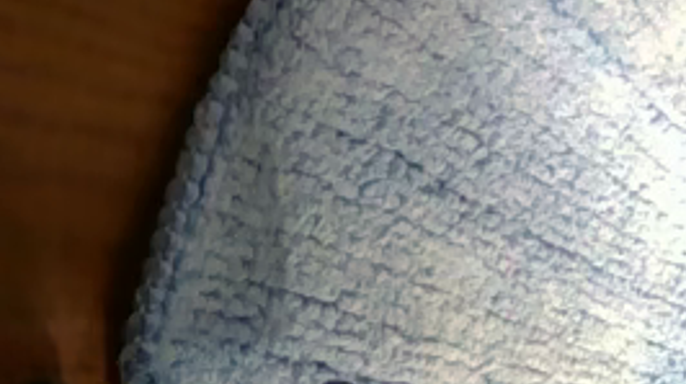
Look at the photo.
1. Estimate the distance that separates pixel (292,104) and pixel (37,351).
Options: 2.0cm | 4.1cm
4.1cm
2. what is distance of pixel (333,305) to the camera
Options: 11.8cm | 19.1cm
11.8cm
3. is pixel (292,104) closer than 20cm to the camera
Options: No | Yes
Yes
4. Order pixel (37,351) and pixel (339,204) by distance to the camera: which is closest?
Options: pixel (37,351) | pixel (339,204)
pixel (37,351)
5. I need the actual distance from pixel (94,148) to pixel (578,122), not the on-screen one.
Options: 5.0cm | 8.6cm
8.6cm
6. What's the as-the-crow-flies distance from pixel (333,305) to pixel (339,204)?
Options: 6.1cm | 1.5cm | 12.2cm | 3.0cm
1.5cm
